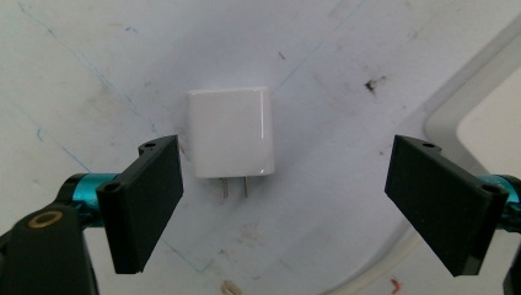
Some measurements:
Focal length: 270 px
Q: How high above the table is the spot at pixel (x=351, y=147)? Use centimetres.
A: 0.0cm
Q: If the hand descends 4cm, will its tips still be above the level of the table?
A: Yes
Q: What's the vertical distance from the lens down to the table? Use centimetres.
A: 17.0cm
